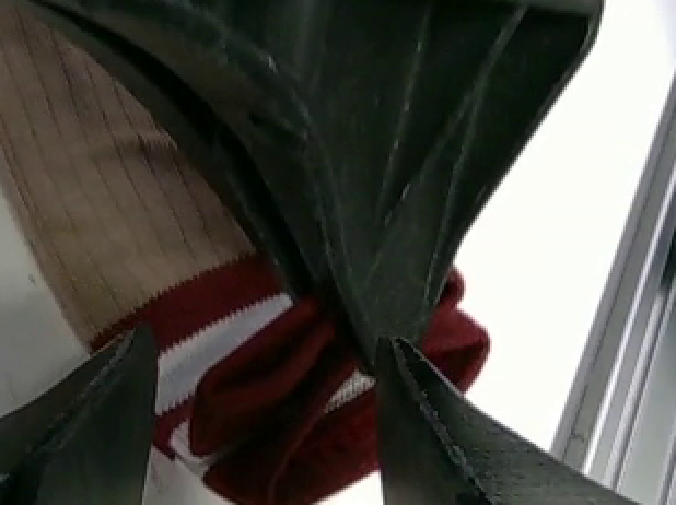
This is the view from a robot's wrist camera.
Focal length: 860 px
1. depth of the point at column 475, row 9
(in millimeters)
120
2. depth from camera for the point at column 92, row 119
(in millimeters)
179
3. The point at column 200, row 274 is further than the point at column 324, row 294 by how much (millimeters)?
34
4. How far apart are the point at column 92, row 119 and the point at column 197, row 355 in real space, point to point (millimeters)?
55
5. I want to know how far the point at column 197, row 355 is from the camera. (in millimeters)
177
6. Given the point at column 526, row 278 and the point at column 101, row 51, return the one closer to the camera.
point at column 101, row 51
